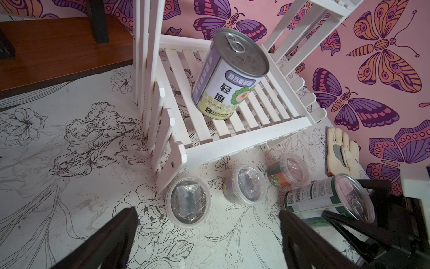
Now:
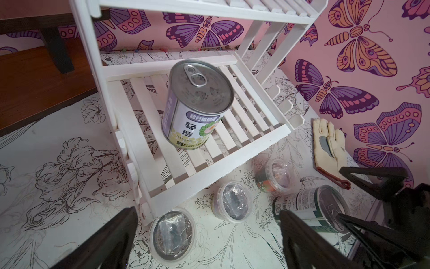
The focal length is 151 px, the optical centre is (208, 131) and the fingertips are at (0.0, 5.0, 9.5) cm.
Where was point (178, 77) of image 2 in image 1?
[220, 40]
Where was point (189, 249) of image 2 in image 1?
[201, 220]
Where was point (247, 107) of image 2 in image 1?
[271, 96]
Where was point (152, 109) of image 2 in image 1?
[184, 78]
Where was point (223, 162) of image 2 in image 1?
[246, 136]
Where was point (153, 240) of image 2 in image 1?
[170, 202]
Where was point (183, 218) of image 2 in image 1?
[199, 189]
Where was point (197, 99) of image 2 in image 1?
[237, 62]
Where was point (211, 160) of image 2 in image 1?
[235, 133]
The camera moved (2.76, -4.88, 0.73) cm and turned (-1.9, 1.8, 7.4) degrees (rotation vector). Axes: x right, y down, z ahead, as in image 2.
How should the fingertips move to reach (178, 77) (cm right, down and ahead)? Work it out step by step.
In image 1: (220, 40)
Lens distortion: small
With the camera's turn undone = (220, 40) rotated by (1.9, -1.8, -7.4) degrees = (203, 33)
Parallax in y = 33 - 77 = -44 px
Pixels from centre = 33 - 131 = -98 px
Depth = (focal length * move down - pixels from centre * move ahead) / parallax = (151 * (-4.88) - (-98) * 0.73) / (-44) = (-736.88 - (-71.54)) / (-44) = -665.34 / (-44) = 15.1 cm
Right of the camera: about -3.0 cm
Down from the camera: about -5.1 cm
Offset = (right, down, depth) - fingertips = (-3.0, -5.1, 15.1) - (0.0, 5.0, 9.5) = (-3.0, -10.1, 5.6) cm
Between the fingers? no
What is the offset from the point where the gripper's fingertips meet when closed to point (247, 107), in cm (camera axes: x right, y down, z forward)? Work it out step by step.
In image 1: (271, 96)
Lens distortion: small
With the camera's turn undone = (271, 96) rotated by (1.9, -1.8, -7.4) degrees = (261, 84)
Parallax in y = 84 - 107 = -23 px
Pixels from centre = 84 - 131 = -47 px
Depth = (focal length * move down - pixels from centre * move ahead) / parallax = (151 * (-4.88) - (-47) * 0.73) / (-23) = (-736.88 - (-34.31)) / (-23) = -702.57 / (-23) = 30.5 cm
Right of the camera: about 8.0 cm
Down from the camera: about -4.6 cm
Offset = (right, down, depth) - fingertips = (8.0, -4.6, 30.5) - (0.0, 5.0, 9.5) = (8.0, -9.6, 21.0) cm
Between the fingers? no
